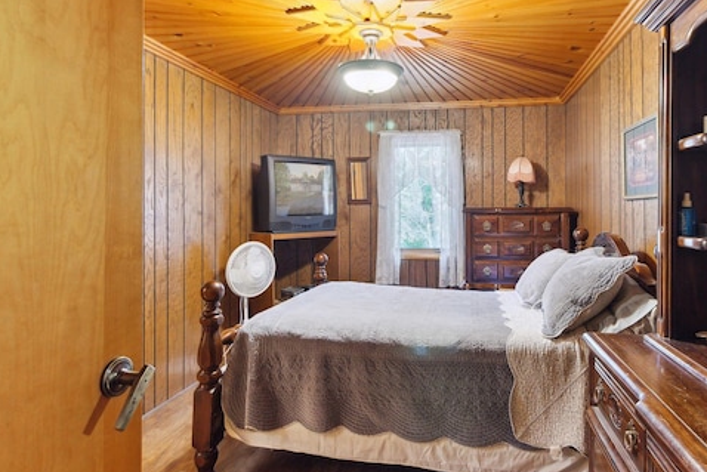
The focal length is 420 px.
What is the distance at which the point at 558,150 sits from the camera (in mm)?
3977

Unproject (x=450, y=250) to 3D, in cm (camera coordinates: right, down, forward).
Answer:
(102, 15, 426)

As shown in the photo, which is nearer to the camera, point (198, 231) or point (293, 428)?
point (293, 428)

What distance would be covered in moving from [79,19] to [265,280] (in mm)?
2566

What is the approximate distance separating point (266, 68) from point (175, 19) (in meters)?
0.92

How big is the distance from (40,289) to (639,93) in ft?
8.63

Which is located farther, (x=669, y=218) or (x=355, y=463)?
(x=355, y=463)

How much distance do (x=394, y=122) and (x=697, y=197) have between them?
11.4 ft

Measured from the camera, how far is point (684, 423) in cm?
79

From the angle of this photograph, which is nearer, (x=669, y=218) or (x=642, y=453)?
(x=642, y=453)

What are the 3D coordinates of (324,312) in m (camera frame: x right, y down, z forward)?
(-0.14, 0.41, 2.28)

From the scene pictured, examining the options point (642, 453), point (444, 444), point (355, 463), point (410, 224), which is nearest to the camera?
point (642, 453)

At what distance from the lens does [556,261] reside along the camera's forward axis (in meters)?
2.36

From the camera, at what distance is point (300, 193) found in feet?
13.7

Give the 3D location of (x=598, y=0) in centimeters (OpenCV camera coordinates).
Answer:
(130, -125, 207)

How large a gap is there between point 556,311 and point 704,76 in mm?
1039

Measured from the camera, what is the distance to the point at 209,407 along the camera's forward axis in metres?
2.14

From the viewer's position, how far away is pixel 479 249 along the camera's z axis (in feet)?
11.8

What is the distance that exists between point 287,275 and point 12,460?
156 inches

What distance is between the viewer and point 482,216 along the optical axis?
11.8ft

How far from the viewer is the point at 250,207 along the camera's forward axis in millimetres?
4264

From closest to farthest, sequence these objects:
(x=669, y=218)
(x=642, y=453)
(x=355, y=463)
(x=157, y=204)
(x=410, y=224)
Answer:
(x=642, y=453) → (x=669, y=218) → (x=355, y=463) → (x=157, y=204) → (x=410, y=224)

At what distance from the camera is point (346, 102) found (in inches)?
171
